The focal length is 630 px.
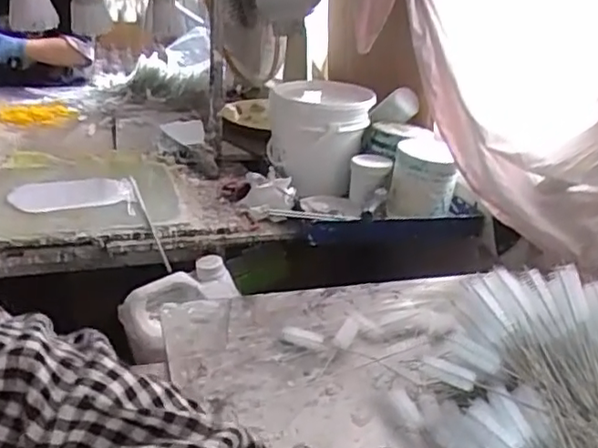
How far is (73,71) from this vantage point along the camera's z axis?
1.754m

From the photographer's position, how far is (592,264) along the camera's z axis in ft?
2.592

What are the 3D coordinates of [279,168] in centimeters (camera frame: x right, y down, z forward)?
(-3.6, -10.3, 114.4)

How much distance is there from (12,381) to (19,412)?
1.4 centimetres

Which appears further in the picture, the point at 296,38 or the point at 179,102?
the point at 179,102

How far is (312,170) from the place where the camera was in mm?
1154

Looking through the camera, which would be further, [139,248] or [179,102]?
[179,102]

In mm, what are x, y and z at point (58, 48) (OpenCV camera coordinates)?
(-603, -440, 1569)

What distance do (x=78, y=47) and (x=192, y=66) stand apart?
51.7 centimetres

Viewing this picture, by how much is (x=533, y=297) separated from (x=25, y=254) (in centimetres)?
71.7

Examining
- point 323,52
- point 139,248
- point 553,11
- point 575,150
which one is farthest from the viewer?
point 323,52

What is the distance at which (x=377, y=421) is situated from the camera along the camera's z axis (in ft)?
2.038

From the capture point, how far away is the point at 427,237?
3.554ft

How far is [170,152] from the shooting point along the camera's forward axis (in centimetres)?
122.5

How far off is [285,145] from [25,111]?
0.707 metres

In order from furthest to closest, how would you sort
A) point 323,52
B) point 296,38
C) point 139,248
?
point 323,52 > point 296,38 > point 139,248

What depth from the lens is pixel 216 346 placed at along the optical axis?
72.4 cm

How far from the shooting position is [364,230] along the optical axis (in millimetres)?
1043

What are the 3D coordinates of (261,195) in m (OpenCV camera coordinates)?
(-0.065, -0.049, 1.068)

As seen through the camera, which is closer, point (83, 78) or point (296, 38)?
point (296, 38)

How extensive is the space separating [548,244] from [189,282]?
531 millimetres

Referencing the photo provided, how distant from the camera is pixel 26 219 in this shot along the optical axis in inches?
37.83

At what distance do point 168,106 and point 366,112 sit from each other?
0.682 metres
